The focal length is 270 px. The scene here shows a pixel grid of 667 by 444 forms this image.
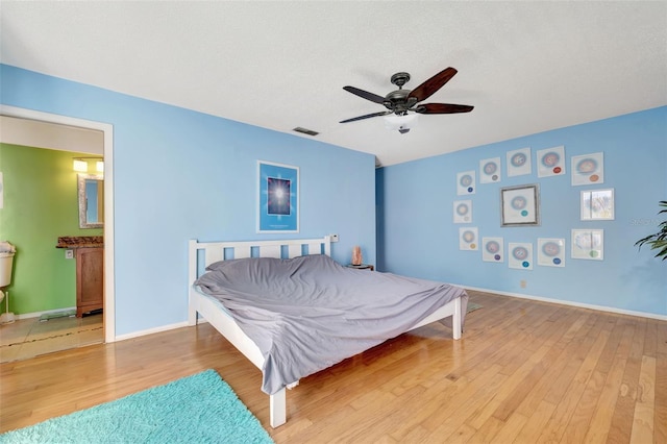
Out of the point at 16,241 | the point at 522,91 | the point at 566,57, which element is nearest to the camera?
the point at 566,57

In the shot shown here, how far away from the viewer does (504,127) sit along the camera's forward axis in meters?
3.79

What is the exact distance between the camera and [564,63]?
7.55 ft

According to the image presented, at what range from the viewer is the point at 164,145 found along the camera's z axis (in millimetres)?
2967

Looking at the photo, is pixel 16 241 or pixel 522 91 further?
pixel 16 241

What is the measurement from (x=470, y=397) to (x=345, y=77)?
2.67m

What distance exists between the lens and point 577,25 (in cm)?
189

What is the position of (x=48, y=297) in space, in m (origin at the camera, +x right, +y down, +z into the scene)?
(-3.67, 0.97, 3.53)

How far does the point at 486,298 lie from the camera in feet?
13.6

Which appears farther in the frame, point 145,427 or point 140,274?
point 140,274

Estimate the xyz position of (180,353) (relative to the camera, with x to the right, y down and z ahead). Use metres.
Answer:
(-1.34, 1.16, 2.40)

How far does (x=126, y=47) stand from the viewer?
6.88 feet

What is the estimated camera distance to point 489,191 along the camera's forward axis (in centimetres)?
452

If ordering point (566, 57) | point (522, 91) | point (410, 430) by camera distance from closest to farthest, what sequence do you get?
point (410, 430) < point (566, 57) < point (522, 91)

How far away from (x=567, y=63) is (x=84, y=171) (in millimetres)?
5716

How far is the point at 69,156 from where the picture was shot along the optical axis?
3758 millimetres

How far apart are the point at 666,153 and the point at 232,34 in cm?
470

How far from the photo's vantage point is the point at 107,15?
1782 millimetres

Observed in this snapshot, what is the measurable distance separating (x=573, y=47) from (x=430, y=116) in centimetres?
144

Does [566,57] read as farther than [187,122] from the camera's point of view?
No

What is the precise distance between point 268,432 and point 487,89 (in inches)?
131

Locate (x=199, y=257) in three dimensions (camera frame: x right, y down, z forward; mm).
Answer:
(-1545, 415, 3162)

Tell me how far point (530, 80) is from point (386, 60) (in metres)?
1.47
